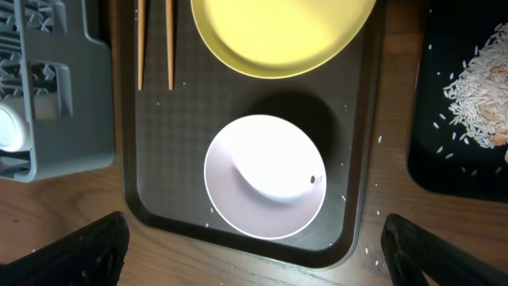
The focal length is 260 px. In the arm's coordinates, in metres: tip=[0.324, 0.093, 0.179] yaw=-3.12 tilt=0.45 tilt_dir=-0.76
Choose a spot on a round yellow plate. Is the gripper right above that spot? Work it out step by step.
Round yellow plate: pixel (274, 38)
Spot straight below the gripper: (310, 158)
Offset right in the picture ≈ -0.040 m
Offset up in the picture ≈ 0.122 m
Picture right, in the arm's axes = (cos(yaw), sin(yaw)) = (cos(-3.12), sin(-3.12)) = (-1.000, -0.022)
Picture up, in the arm's axes = (-sin(yaw), cos(yaw)) = (0.022, -1.000)
Move = offset right × picture right + offset up × picture up = -0.040 × (-1.000, -0.022) + 0.122 × (0.022, -1.000) = (0.043, -0.121) m
New position = tip + move = (0.324, 0.093) + (0.043, -0.121) = (0.367, -0.028) m
Length of the move = √(0.043² + (-0.121)²) = 0.128 m
Lined up (within 0.02 m)? 0.128 ≥ 0.02, so no
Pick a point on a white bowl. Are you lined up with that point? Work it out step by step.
White bowl: pixel (265, 174)
Spot straight below the gripper: (310, 158)
Offset right in the picture ≈ -0.049 m
Offset up in the picture ≈ -0.023 m
Picture right, in the arm's axes = (cos(yaw), sin(yaw)) = (cos(-3.12), sin(-3.12)) = (-1.000, -0.022)
Picture up, in the arm's axes = (-sin(yaw), cos(yaw)) = (0.022, -1.000)
Move = offset right × picture right + offset up × picture up = -0.049 × (-1.000, -0.022) + (-0.023) × (0.022, -1.000) = (0.048, 0.024) m
New position = tip + move = (0.324, 0.093) + (0.048, 0.024) = (0.372, 0.117) m
Length of the move = √(0.048² + 0.024²) = 0.054 m
Lined up (within 0.02 m)? 0.054 ≥ 0.02, so no
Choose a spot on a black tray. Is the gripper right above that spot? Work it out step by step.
Black tray: pixel (173, 120)
Spot straight below the gripper: (310, 158)
Offset right in the picture ≈ -0.171 m
Offset up in the picture ≈ 0.036 m
Picture right, in the arm's axes = (cos(yaw), sin(yaw)) = (cos(-3.12), sin(-3.12)) = (-1.000, -0.022)
Picture up, in the arm's axes = (-sin(yaw), cos(yaw)) = (0.022, -1.000)
Move = offset right × picture right + offset up × picture up = -0.171 × (-1.000, -0.022) + 0.036 × (0.022, -1.000) = (0.172, -0.032) m
New position = tip + move = (0.324, 0.093) + (0.172, -0.032) = (0.496, 0.061) m
Length of the move = √(0.172² + (-0.032)²) = 0.175 m
Lined up (within 0.02 m)? 0.175 ≥ 0.02, so no
